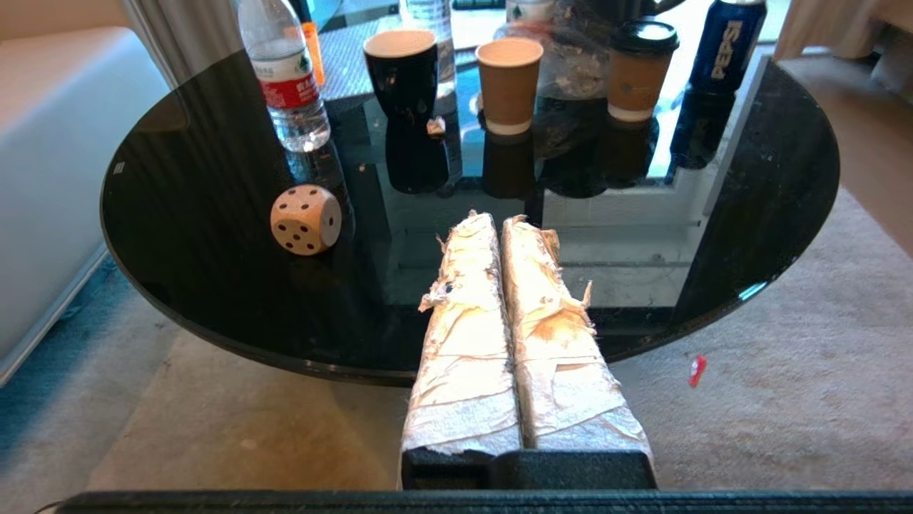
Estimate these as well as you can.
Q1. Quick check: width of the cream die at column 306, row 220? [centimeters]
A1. I'd say 6.6 cm.

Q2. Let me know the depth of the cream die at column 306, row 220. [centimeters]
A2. The camera is 41.8 cm from the cream die at column 306, row 220.

